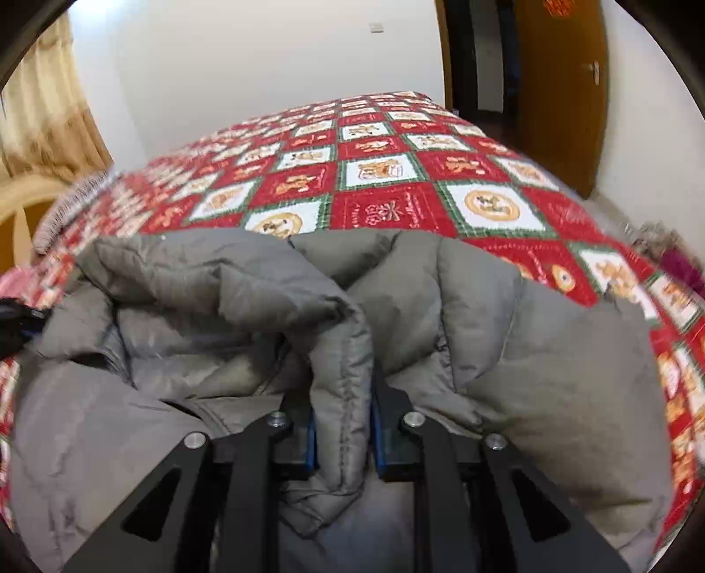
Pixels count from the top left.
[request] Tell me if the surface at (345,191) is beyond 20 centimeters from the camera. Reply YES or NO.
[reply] YES
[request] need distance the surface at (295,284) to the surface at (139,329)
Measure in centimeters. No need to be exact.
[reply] 12 centimeters
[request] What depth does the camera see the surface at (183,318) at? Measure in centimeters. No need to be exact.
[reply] 13 centimeters
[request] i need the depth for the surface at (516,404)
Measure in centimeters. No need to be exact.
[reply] 8 centimeters
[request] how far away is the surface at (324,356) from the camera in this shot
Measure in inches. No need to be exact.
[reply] 4 inches
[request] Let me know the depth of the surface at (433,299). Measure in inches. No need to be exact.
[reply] 5 inches
